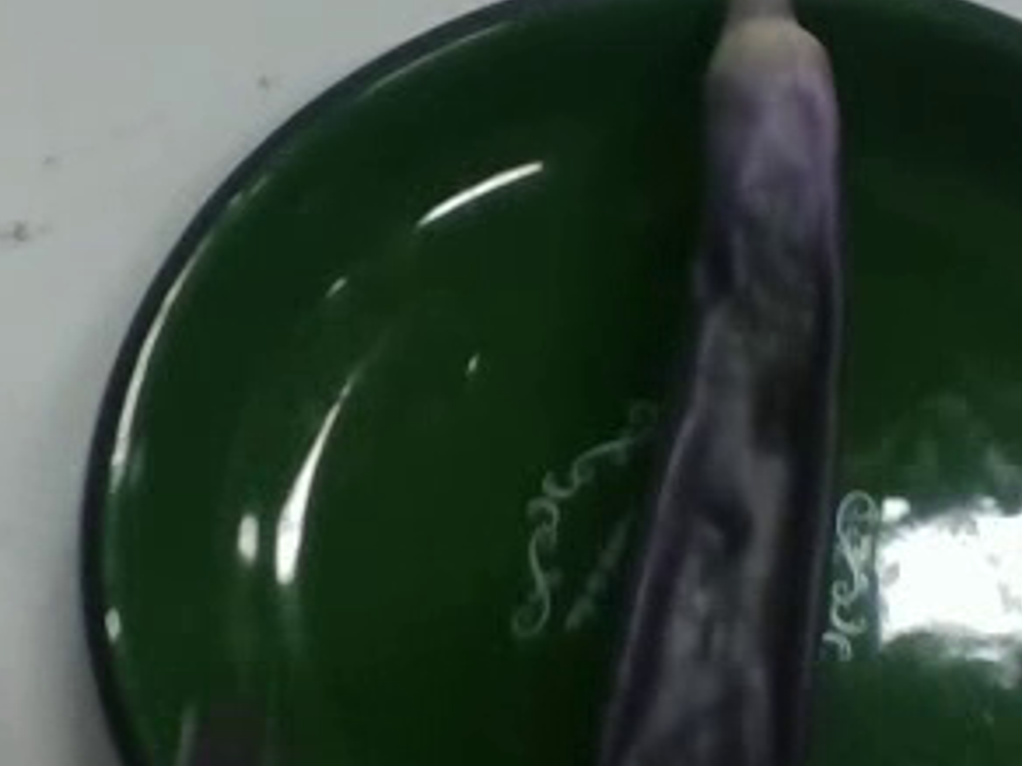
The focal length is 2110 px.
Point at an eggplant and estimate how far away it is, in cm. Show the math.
Location: (701, 746)
Edges: (652, 507), (828, 536)
Apparent size = sqrt((828 - 652)**2 + (536 - 507)**2) = 178 px
Physical size ~ 3.0 cm
Distance from the camera = focal length * physical size / apparent size = 2110 * 3.0 / 178 = 35.6 cm
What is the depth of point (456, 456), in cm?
41.2
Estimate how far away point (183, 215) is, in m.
0.448
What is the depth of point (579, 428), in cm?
41.2
